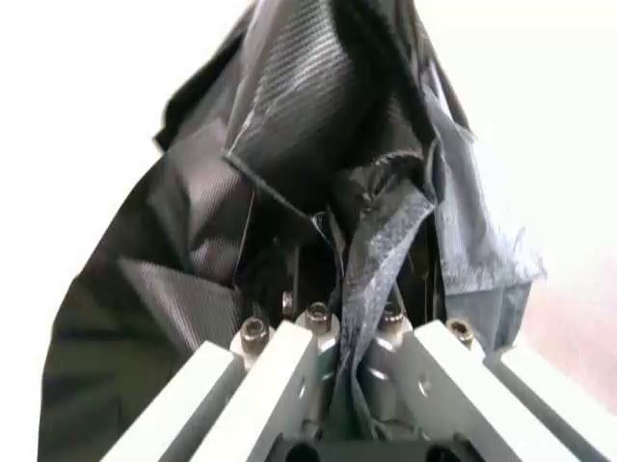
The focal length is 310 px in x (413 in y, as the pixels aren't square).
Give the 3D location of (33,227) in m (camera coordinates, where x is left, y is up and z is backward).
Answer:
(0.195, 0.003, -0.217)

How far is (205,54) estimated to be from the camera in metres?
0.23

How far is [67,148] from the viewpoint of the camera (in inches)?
8.17

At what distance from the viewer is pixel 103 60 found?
197 millimetres

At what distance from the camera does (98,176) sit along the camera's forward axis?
22.4cm

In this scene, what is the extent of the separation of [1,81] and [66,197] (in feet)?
0.21

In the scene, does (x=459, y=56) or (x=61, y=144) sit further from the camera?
(x=459, y=56)

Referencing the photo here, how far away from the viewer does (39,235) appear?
0.22 metres

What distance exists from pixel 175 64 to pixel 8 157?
11.3cm

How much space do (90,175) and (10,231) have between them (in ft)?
0.19

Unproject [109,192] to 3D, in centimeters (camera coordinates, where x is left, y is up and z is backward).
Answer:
(15.1, 2.2, -23.3)

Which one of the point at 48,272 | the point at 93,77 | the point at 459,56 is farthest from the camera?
the point at 459,56

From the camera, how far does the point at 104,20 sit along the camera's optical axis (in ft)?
0.62

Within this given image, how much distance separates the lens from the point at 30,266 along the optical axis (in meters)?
0.23

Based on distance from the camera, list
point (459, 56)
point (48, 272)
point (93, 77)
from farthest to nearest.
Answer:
point (459, 56)
point (48, 272)
point (93, 77)

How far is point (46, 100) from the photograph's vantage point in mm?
191

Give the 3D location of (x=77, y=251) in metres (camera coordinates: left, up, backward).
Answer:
(0.181, -0.011, -0.240)

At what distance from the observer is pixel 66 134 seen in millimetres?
204

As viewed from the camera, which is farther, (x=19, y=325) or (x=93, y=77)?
(x=19, y=325)

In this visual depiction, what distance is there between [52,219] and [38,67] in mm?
81

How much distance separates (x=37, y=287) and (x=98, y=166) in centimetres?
9.0

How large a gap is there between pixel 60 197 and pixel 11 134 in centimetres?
4.0
